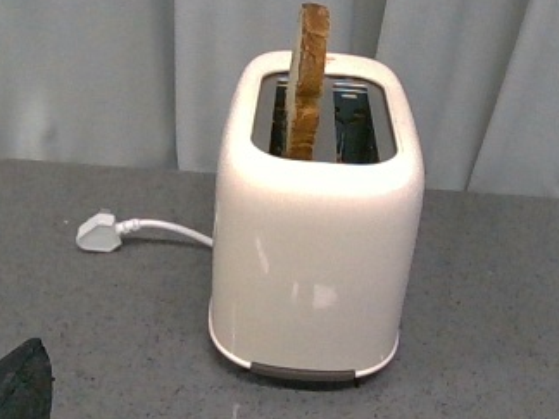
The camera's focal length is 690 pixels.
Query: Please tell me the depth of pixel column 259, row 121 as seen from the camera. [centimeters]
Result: Maybe 45.5 centimeters.
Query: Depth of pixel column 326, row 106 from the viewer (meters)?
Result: Close to 0.481 meters.
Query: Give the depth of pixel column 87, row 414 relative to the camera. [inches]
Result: Depth: 17.3 inches.
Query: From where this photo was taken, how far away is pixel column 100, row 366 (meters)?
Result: Roughly 0.478 meters.
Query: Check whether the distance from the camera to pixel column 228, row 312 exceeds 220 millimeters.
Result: yes
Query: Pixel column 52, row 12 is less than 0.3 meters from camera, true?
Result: no
